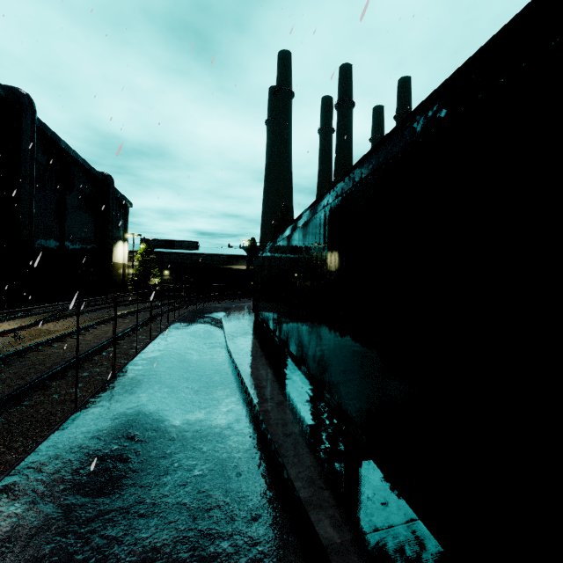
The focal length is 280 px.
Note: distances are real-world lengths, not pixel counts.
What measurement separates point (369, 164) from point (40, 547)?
16.9 feet

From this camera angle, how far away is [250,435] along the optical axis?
5.36m

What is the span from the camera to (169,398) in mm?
6512

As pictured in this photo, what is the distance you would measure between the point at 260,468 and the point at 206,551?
1.45 meters

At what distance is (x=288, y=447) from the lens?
13.8 feet

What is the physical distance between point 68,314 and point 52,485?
633 inches

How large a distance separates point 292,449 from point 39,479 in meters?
3.39

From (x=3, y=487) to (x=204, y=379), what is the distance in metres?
4.96

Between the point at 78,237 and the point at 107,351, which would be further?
the point at 78,237

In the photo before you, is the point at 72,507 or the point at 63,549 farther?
the point at 72,507

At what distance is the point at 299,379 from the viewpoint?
7121 mm

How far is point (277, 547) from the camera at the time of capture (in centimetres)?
311

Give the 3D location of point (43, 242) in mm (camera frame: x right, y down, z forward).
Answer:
(-22137, -3642, 26188)

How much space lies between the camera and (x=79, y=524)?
10.9ft

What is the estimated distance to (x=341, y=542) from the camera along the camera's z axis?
268 centimetres

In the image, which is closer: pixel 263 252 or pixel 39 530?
pixel 39 530

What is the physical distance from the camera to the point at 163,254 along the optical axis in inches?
2092

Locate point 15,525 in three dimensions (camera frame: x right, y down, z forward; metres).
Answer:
(-2.91, 2.67, 3.07)

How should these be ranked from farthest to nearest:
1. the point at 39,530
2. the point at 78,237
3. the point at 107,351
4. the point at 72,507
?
the point at 78,237 → the point at 107,351 → the point at 72,507 → the point at 39,530

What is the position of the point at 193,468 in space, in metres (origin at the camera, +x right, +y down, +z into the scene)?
(-1.37, 2.91, 4.38)

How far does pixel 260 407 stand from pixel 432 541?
334 cm

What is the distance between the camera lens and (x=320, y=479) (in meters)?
3.52

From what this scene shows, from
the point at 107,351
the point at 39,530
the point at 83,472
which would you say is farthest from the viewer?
the point at 107,351
